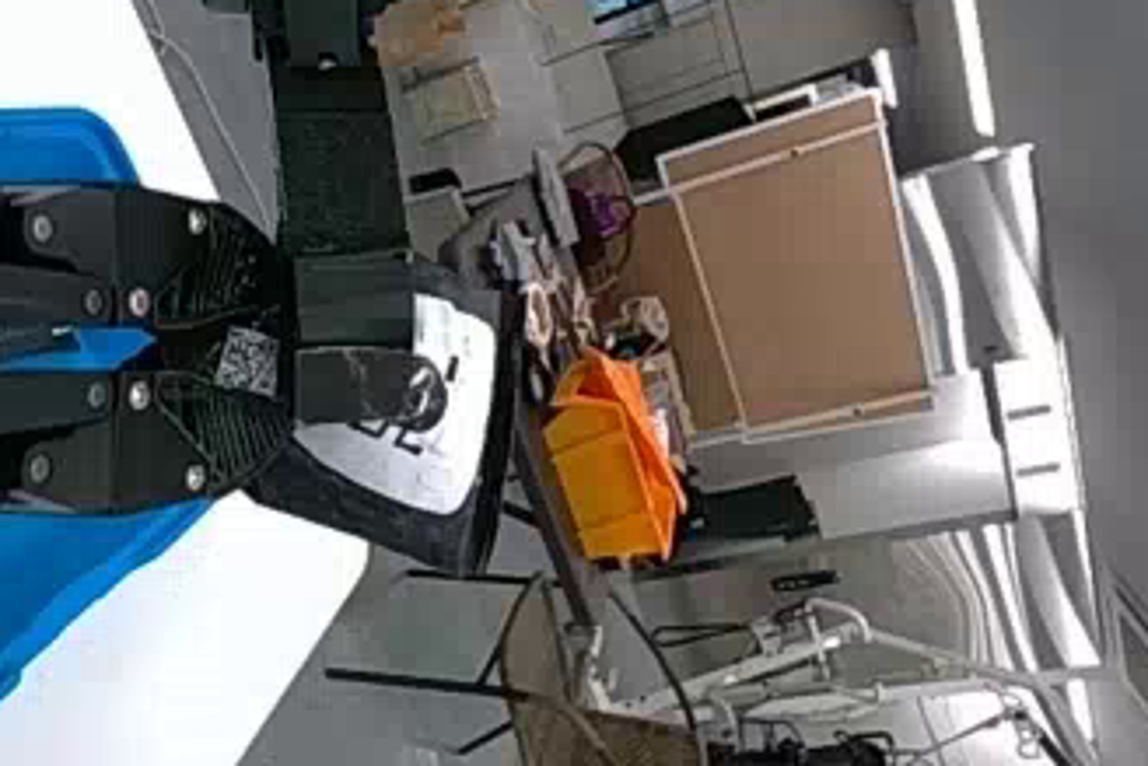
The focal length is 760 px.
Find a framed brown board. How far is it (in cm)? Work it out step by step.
Position in the image: (778, 187)
Edge pixels: (767, 124), (840, 419)
Size in the image = sqrt((840 - 767)**2 + (419 - 124)**2) = 304 px
Physical size ~ 131.7 cm
Depth = focal length * physical size / size in the image = 760 * 131.7 / 304 = 329.2 cm
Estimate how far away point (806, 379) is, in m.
3.319
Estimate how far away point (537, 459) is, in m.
1.311
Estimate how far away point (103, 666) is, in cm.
42.5
